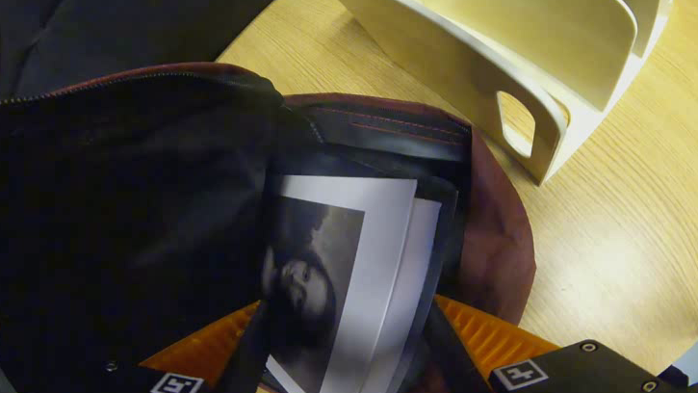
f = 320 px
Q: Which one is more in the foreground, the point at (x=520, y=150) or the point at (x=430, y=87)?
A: point at (x=520, y=150)
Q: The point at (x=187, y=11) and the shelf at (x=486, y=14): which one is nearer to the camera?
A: shelf at (x=486, y=14)
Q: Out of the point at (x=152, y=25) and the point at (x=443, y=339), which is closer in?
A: point at (x=443, y=339)
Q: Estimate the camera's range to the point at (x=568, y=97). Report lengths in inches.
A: 8.1
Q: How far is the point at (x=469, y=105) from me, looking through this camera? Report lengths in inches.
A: 7.9
